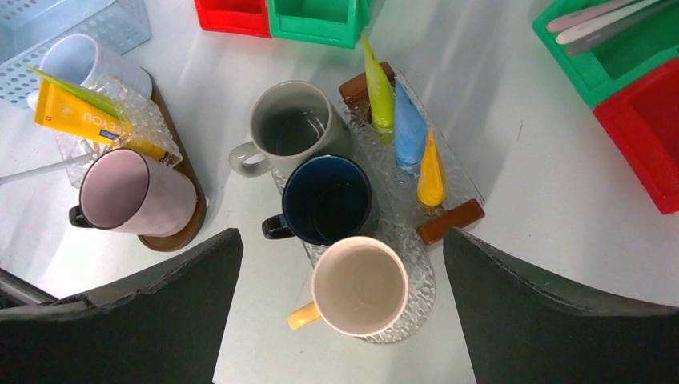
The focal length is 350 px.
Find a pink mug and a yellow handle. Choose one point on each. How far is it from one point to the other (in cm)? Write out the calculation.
Pink mug: at (145, 212), depth: about 34.9 cm
Yellow handle: at (307, 314), depth: about 28.7 cm
Offset across the image: about 19.0 cm
Depth offset = 34.9 - 28.7 = 6.2 cm
Distance = sqrt(offset across the image^2 + depth offset^2) = sqrt(19.0^2 + 6.2^2) = 20.0 cm
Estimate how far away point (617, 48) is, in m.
0.38
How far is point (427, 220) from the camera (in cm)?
32.7
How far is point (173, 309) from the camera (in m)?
0.09
